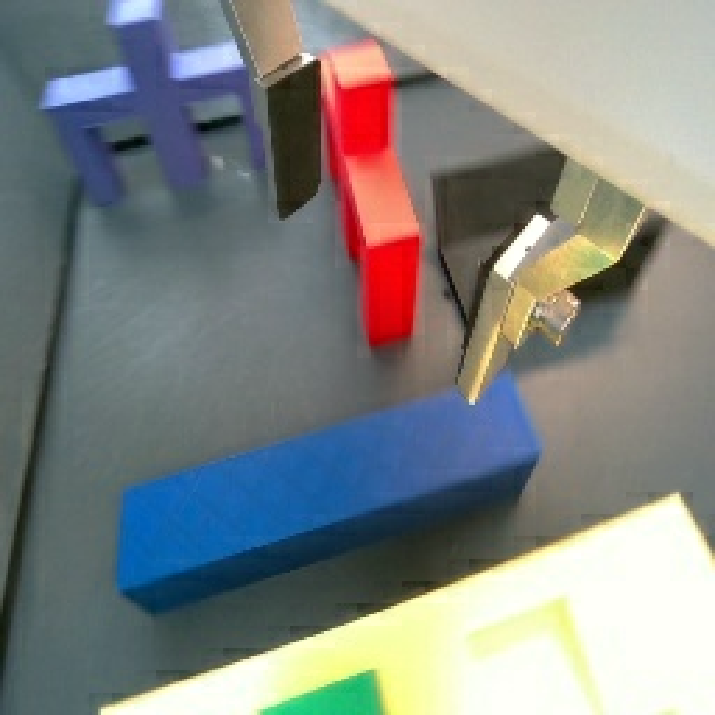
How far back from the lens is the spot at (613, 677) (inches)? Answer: About 6 in
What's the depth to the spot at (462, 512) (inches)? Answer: About 9 in
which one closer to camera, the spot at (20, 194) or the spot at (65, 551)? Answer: The spot at (65, 551)
